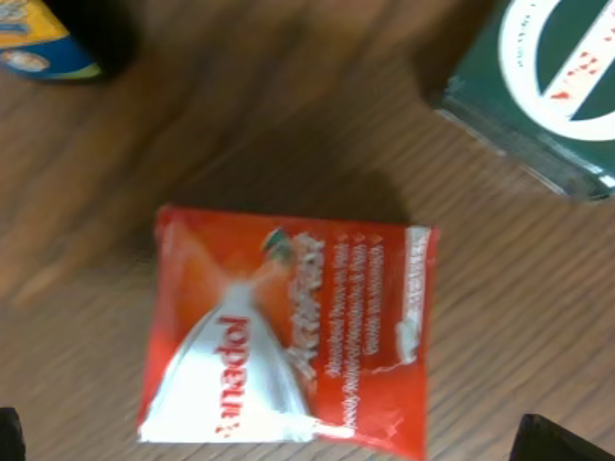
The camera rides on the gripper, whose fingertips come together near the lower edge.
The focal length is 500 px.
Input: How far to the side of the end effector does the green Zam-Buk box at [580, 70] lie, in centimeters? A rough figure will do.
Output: 9 to the right
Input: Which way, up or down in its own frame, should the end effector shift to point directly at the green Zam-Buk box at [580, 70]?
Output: up
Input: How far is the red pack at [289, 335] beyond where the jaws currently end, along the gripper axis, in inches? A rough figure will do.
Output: 2
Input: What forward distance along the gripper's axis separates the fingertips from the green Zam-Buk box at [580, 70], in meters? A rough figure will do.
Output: 0.08
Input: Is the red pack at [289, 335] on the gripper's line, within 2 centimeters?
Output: Yes.
